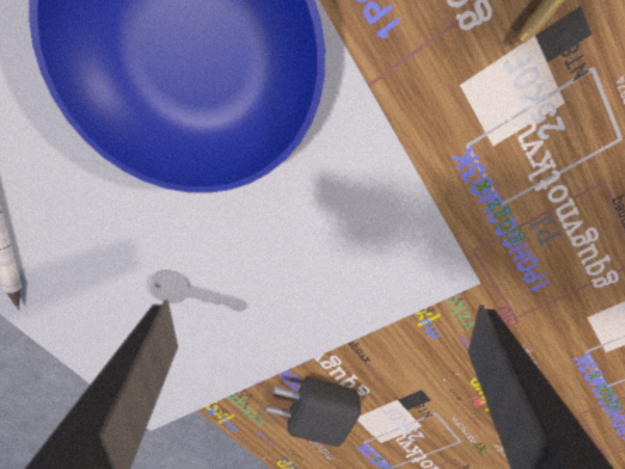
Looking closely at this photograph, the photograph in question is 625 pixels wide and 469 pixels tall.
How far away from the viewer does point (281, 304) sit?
10.19 inches

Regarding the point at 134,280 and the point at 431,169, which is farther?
the point at 134,280

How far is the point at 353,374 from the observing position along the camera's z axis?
0.948 ft

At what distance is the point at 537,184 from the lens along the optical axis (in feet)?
0.71

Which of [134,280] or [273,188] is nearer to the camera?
[273,188]

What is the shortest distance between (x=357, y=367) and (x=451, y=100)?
0.17m

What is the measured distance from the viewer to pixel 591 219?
0.23 meters

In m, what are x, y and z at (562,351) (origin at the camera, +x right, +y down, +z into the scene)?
(0.155, 0.073, 0.273)

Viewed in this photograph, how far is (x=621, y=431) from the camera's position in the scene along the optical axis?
310mm

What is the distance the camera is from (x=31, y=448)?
4.727 ft

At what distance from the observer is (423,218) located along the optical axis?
0.745 ft

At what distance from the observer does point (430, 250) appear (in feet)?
0.78

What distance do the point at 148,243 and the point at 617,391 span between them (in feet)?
1.01

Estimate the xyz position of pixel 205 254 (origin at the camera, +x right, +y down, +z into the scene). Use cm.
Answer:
(-5.9, 1.1, 24.3)

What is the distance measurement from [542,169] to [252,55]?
0.15m

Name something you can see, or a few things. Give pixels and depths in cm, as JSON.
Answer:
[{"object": "bowl", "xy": [181, 68], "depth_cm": 18.9}, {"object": "plug", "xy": [552, 2], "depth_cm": 17.2}, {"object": "key", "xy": [183, 291], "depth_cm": 25.2}]

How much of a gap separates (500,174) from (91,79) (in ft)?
0.62
